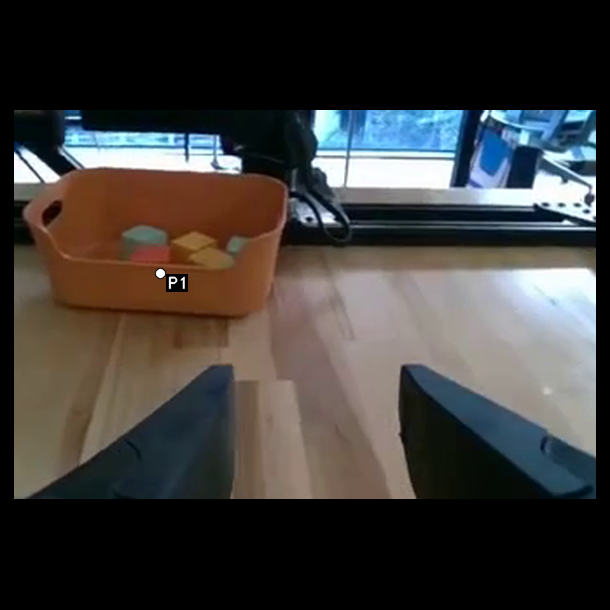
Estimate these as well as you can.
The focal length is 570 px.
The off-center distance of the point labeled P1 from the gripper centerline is 10 cm to the left.
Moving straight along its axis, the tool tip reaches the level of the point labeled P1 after 32 cm.
